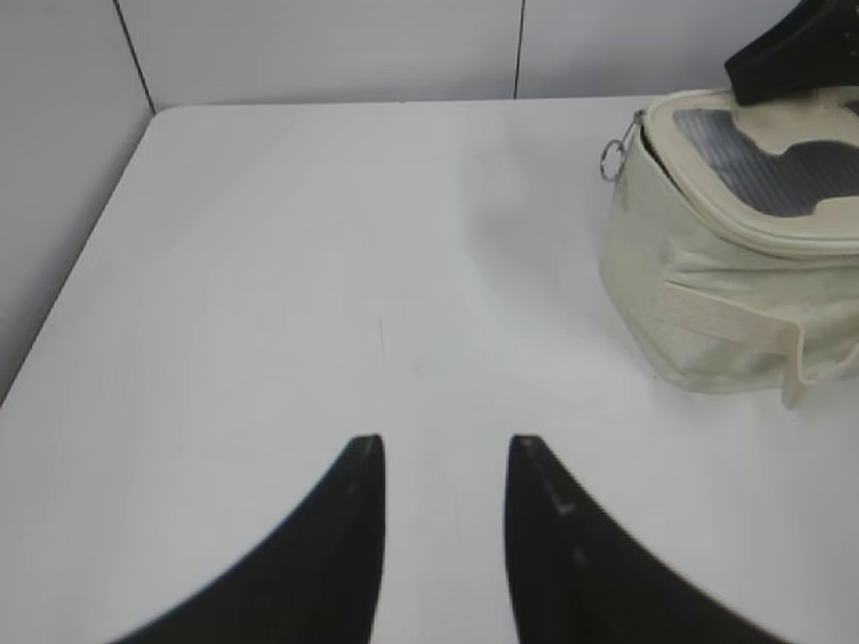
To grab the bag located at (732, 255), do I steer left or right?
right
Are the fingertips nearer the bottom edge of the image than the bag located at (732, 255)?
yes
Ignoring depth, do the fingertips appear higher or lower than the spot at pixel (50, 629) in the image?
higher
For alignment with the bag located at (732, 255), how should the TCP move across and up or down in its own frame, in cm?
right by 16.5 centimetres, down by 3.4 centimetres
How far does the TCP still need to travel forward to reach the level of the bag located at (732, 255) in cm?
25.8 centimetres
